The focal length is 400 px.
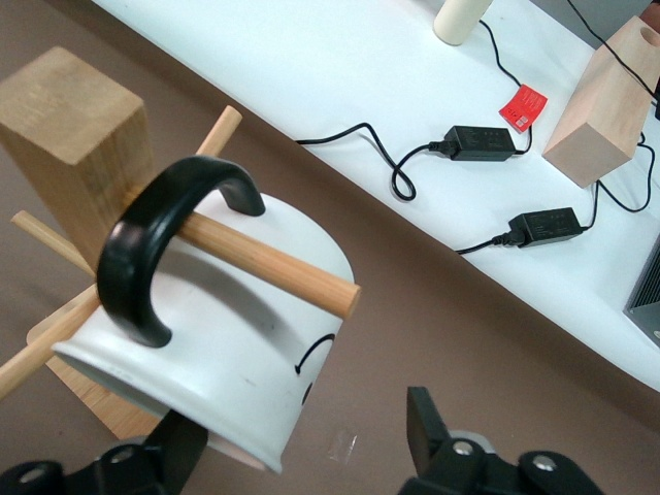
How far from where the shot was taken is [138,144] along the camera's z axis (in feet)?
0.338

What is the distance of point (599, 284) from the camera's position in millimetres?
618

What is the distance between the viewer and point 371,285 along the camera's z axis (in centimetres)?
48.1

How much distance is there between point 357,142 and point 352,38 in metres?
0.200

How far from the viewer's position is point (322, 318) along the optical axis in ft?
0.502

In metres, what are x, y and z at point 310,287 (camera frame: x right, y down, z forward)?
(-0.006, 0.009, 0.099)

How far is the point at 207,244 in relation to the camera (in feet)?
0.357

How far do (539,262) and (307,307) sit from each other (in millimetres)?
551

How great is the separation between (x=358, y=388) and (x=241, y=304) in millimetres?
330

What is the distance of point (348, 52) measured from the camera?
0.623 m

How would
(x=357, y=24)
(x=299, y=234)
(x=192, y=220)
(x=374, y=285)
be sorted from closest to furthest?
(x=192, y=220) → (x=299, y=234) → (x=374, y=285) → (x=357, y=24)

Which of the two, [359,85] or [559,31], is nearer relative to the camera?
[359,85]

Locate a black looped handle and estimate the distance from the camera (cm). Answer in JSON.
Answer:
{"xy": [154, 241], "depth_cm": 10.0}

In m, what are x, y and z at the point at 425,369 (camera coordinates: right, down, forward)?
(0.107, 0.137, 0.462)

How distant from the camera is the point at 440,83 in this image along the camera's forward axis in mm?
664

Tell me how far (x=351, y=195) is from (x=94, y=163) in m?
0.440

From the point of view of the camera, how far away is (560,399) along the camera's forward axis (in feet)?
1.658

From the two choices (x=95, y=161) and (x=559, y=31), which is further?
(x=559, y=31)
